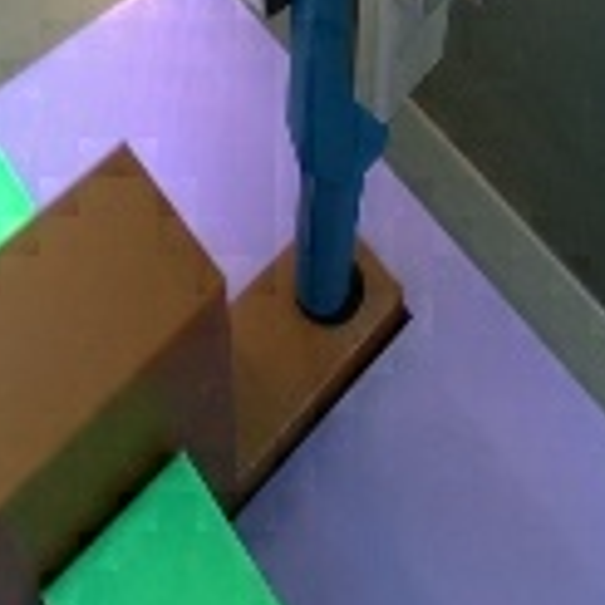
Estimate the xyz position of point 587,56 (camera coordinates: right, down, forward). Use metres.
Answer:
(0.098, -0.063, 0.258)

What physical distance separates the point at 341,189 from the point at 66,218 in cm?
6.9

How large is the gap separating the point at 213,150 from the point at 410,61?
10.9cm

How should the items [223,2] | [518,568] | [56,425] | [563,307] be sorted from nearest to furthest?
[56,425], [518,568], [223,2], [563,307]

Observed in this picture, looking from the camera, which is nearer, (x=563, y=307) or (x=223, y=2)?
(x=223, y=2)

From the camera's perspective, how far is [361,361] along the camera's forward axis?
8.33 inches

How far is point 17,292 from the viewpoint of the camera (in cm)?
12.6

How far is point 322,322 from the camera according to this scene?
207mm

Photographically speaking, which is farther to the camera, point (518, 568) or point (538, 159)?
point (538, 159)

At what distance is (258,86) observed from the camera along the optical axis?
247 mm

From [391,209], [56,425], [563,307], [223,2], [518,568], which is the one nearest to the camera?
[56,425]

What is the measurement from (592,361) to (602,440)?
74mm

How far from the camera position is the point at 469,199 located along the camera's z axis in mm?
300

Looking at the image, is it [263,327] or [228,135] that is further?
[228,135]

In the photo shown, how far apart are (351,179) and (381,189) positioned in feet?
0.195

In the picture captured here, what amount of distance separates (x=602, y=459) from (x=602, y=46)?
0.109 m

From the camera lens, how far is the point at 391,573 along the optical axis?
192mm

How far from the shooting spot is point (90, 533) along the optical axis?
13.9 cm

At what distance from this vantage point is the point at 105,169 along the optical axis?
13.6cm

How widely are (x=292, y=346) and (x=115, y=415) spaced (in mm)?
85

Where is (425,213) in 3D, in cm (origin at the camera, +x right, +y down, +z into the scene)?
(3.7, -2.0, 23.2)

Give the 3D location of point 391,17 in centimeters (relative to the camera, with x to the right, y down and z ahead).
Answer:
(1.5, -3.6, 12.7)

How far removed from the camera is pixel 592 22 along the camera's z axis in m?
0.253
